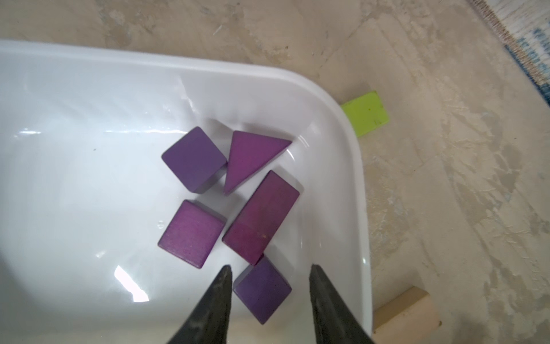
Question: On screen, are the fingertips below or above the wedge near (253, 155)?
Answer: below

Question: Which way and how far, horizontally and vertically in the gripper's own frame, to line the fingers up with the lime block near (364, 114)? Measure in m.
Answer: 0.080 m to the right and 0.053 m up

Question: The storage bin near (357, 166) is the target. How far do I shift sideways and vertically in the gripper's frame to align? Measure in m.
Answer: 0.045 m to the right and 0.043 m up

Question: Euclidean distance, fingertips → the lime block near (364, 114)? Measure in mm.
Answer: 146 mm

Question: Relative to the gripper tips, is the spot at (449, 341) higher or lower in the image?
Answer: lower

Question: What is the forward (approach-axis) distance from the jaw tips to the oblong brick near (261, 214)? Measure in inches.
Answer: 2.0 in

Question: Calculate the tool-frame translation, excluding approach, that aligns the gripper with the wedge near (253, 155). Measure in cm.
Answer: 1.4 cm to the left and 3.8 cm up

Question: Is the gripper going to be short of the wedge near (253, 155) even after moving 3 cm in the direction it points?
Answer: yes

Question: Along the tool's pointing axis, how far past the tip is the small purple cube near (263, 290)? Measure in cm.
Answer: 2.3 cm

